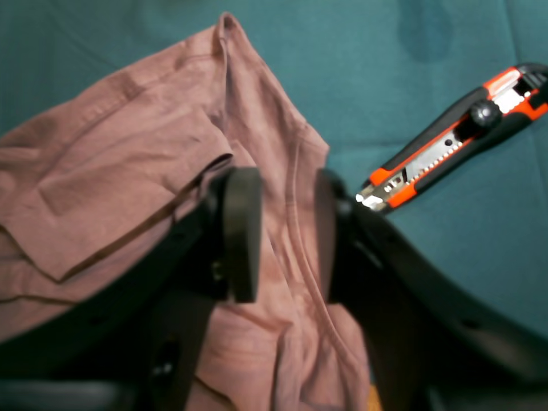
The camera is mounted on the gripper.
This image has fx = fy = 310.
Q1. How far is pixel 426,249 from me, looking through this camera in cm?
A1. Roughly 21.8 cm.

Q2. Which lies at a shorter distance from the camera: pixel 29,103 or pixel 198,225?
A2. Pixel 198,225, I think.

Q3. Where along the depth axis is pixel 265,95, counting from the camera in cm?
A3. It's about 24.4 cm away.

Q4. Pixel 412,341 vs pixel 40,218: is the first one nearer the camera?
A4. yes

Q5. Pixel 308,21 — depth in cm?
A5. Close to 24.9 cm.

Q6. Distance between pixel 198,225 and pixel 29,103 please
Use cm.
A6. Estimated: 27.5 cm.

